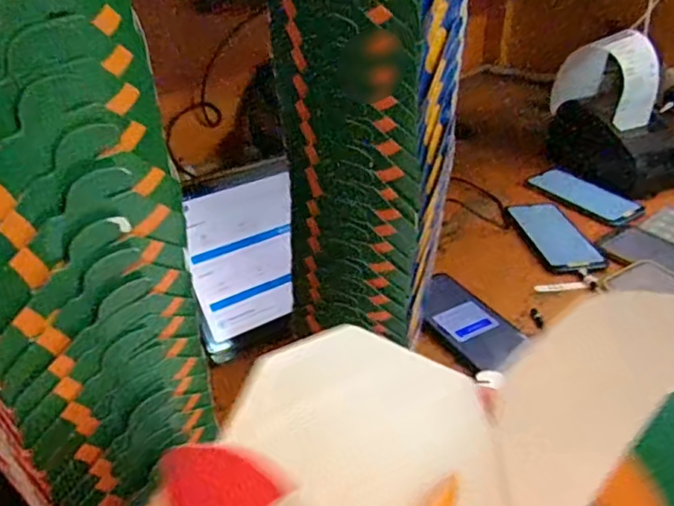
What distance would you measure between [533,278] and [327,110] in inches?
17.03

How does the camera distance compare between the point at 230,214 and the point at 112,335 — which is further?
the point at 230,214

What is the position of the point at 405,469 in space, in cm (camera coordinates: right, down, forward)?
(2.1, 6.6, 17.7)

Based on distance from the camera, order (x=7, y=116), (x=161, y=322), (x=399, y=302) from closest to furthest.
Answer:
1. (x=7, y=116)
2. (x=161, y=322)
3. (x=399, y=302)

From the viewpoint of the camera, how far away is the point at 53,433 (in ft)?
0.866

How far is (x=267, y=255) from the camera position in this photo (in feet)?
1.974

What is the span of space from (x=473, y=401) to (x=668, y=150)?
838 millimetres

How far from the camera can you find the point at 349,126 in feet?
1.172

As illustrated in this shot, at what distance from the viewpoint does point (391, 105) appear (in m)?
0.340

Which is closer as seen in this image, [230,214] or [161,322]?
[161,322]

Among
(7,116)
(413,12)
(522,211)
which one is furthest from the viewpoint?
(522,211)

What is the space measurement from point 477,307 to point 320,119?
333 millimetres

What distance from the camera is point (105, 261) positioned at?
0.237m

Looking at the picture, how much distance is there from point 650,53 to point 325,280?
678 mm

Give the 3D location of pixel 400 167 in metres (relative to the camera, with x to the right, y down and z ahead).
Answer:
(0.040, -0.054, 0.365)

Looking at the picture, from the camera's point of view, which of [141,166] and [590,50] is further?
[590,50]

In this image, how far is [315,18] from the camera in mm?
330

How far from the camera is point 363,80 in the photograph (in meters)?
0.336

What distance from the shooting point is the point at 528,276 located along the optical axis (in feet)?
2.301

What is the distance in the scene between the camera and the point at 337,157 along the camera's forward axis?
0.374 metres

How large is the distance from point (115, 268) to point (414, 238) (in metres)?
0.214

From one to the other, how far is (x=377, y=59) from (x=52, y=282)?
0.668ft

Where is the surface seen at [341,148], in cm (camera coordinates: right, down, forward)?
(0.3, -6.6, 36.9)
